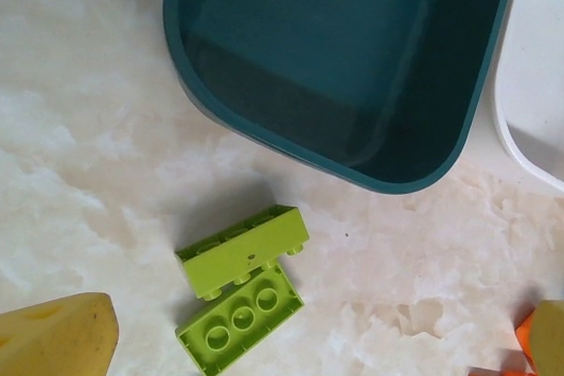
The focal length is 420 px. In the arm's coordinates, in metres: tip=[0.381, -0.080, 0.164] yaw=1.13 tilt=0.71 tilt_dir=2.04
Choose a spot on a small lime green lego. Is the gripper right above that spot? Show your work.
Small lime green lego: at (225, 257)
Where the gripper would land: (206, 255)
Offset right in the picture ≈ 0.009 m
Offset up in the picture ≈ -0.001 m
Picture right, in the arm's axes = (cos(yaw), sin(yaw)) = (cos(1.13), sin(1.13)) = (0.427, 0.904)
Picture up, in the arm's axes = (-sin(yaw), cos(yaw)) = (-0.904, 0.427)
Move = offset right × picture right + offset up × picture up = 0.009 × (0.427, 0.904) + (-0.001) × (-0.904, 0.427) = (0.005, 0.008) m
Target = tip + move = (0.381, -0.080) + (0.005, 0.008) = (0.386, -0.072) m
Length of the move = √(0.005² + 0.008²) = 0.009 m
Lined up (within 0.02 m)? 0.009 < 0.02, so yes
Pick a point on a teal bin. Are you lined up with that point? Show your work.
Teal bin: at (331, 32)
Where the gripper would land: (206, 255)
Offset right in the picture ≈ 0.079 m
Offset up in the picture ≈ 0.133 m
Picture right, in the arm's axes = (cos(yaw), sin(yaw)) = (cos(1.13), sin(1.13)) = (0.427, 0.904)
Picture up, in the arm's axes = (-sin(yaw), cos(yaw)) = (-0.904, 0.427)
Move = offset right × picture right + offset up × picture up = 0.079 × (0.427, 0.904) + 0.133 × (-0.904, 0.427) = (-0.086, 0.128) m
Target = tip + move = (0.381, -0.080) + (-0.086, 0.128) = (0.295, 0.048) m
Length of the move = √((-0.086)² + 0.128²) = 0.154 m
Lined up (within 0.02 m)? 0.154 ≥ 0.02, so no
